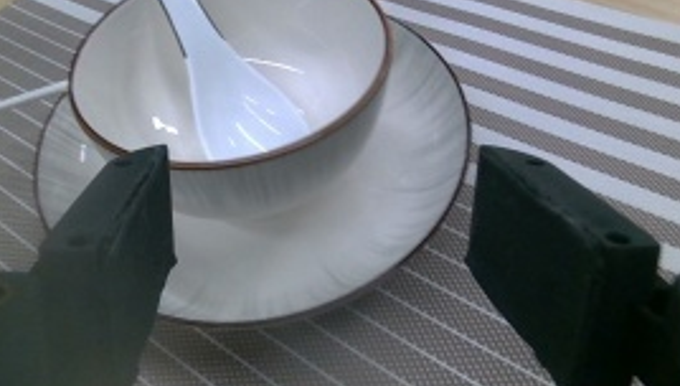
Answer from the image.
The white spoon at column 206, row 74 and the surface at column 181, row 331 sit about ten centimetres from each other.
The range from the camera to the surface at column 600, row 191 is twenty-four centimetres.
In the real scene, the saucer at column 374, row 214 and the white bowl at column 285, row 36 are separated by nine centimetres, point to point.
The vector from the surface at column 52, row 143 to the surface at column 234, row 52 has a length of nine centimetres.
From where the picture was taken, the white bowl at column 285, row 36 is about twenty-three centimetres away.
